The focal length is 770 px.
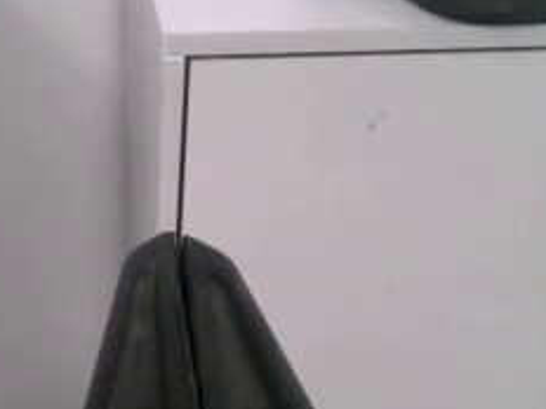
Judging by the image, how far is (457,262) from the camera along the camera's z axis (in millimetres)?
406

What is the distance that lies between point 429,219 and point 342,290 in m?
0.053

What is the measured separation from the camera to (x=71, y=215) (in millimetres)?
611

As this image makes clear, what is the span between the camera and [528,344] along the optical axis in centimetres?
44.7

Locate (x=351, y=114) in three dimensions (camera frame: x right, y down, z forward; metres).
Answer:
(0.032, -0.038, 0.355)

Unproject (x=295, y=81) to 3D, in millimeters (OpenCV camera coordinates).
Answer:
(8, -52, 344)

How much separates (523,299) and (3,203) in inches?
14.99

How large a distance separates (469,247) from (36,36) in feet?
1.051

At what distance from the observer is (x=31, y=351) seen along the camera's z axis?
675 millimetres

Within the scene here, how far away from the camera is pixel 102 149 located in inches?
23.23

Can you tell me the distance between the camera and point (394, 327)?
16.51 inches

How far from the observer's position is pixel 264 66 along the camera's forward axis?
0.340 metres

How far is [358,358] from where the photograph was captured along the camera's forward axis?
426 mm

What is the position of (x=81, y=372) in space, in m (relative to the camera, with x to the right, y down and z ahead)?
(-0.181, 0.159, 0.704)

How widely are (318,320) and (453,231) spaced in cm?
7.8

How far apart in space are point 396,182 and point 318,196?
0.037m

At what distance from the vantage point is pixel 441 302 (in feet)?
1.365
